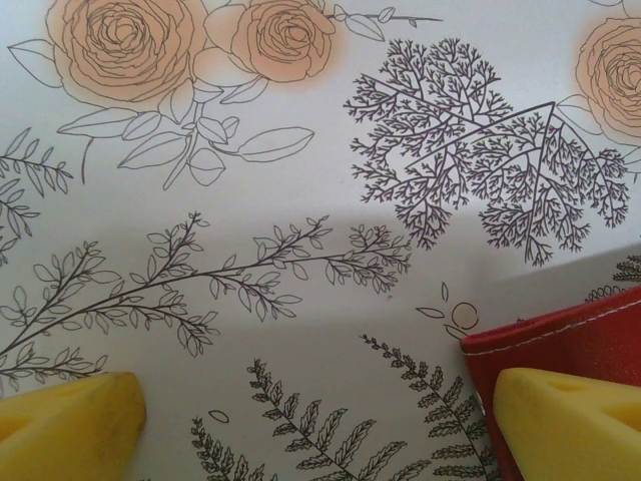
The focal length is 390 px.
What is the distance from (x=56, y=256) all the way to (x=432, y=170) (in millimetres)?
99

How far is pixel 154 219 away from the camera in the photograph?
0.10 meters

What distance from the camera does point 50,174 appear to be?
0.317 feet

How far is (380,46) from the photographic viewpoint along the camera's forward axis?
4.30 inches

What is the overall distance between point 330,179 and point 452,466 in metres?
0.08

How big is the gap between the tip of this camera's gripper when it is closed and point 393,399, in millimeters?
18

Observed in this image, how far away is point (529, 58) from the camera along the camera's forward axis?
0.11 m

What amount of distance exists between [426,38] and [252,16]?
0.05 m

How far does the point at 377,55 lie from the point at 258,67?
0.03 metres

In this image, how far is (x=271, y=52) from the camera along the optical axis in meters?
0.11

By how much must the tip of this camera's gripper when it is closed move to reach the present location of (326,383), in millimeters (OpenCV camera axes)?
(-1, 2, 5)

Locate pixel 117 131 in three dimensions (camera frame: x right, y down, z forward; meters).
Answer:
(-0.053, -0.028, 0.099)

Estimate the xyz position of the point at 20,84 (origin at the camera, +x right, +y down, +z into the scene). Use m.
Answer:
(-0.077, -0.040, 0.098)

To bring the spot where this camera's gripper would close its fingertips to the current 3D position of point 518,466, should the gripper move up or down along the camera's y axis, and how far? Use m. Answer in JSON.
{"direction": "down", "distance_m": 0.018}

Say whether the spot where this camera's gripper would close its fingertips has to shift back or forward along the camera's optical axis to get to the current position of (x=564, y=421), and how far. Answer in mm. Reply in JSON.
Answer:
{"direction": "back", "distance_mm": 18}

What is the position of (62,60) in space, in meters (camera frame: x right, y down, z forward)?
(-0.067, -0.047, 0.100)

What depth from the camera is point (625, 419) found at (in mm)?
66

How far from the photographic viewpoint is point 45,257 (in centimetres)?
9.5

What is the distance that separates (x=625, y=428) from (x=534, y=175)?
2.75 inches

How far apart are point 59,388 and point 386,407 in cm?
7.5

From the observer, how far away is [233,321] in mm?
98

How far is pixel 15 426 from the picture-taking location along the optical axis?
72 mm
